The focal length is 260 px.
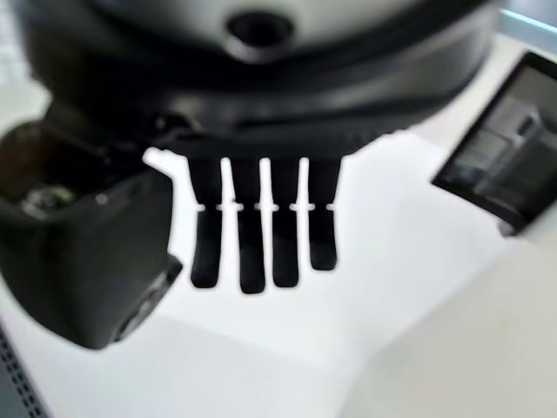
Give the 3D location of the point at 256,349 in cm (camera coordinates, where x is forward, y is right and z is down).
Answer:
(60.1, -4.9, 30.1)

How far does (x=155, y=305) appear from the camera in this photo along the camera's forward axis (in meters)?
0.093

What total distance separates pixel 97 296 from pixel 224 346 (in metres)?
0.591

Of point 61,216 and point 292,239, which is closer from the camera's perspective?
point 61,216

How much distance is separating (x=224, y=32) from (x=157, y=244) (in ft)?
0.191

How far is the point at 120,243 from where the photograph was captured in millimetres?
66

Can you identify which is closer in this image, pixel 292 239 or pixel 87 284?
pixel 87 284

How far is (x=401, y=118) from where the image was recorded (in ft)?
0.204

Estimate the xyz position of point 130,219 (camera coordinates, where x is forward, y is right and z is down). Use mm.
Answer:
(66, -37, 1)

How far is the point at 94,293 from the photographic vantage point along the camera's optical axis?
0.066 metres

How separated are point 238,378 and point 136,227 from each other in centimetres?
59.8

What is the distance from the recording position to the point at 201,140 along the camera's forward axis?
6.5 centimetres

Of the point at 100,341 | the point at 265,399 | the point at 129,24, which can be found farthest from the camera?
the point at 265,399

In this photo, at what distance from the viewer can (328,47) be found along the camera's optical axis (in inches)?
1.88

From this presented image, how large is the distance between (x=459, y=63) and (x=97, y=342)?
11.2cm

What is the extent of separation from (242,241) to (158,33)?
0.083m

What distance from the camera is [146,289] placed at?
83 millimetres

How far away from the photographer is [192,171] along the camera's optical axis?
105 millimetres

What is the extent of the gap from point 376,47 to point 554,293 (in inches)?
13.08

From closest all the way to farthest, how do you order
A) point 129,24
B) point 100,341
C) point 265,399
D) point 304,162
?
point 129,24 → point 100,341 → point 304,162 → point 265,399

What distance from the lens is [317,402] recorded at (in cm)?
55.6

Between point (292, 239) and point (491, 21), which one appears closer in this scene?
point (491, 21)

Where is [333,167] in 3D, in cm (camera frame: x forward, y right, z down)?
(10.4, 2.2, -2.0)
